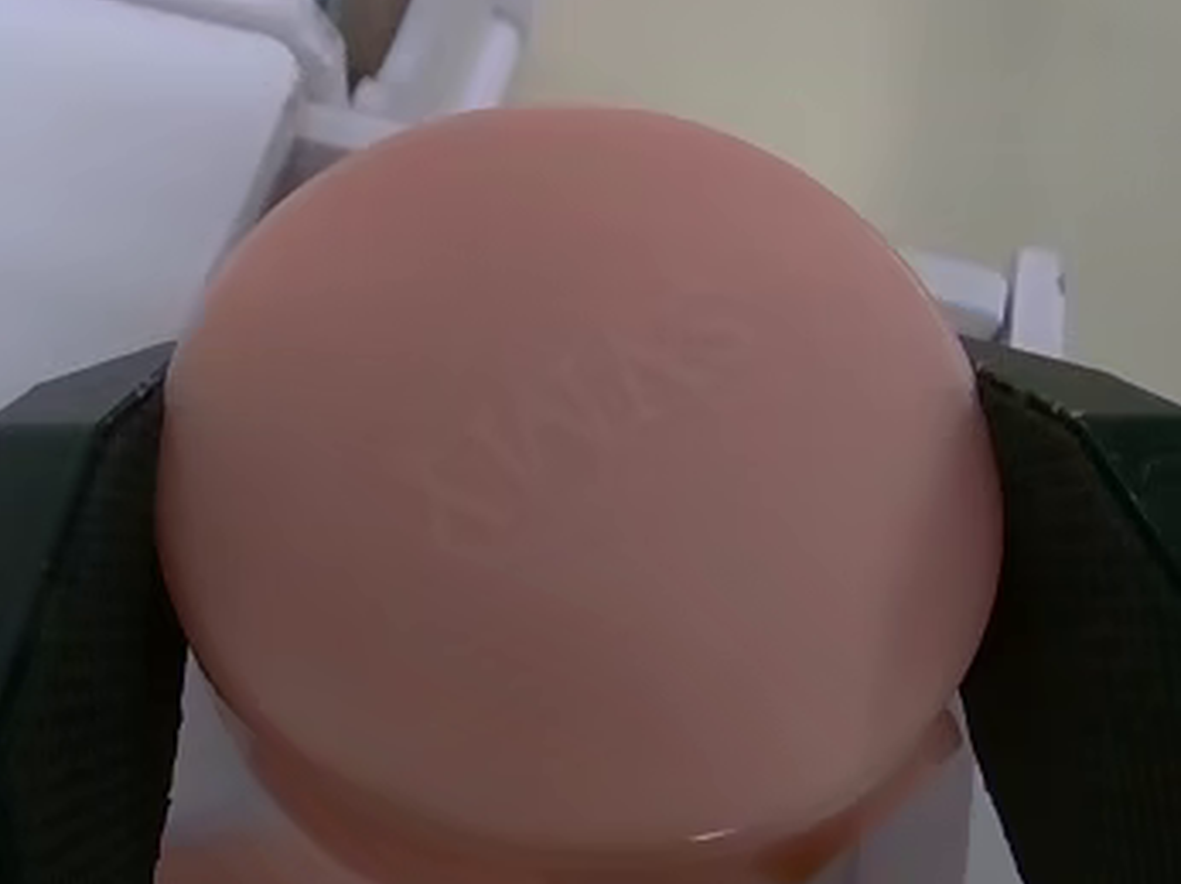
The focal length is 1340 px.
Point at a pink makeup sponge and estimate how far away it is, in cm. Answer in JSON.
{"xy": [578, 493], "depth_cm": 7.7}
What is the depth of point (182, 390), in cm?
8.5
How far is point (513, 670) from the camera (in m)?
0.072
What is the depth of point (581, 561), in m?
0.075
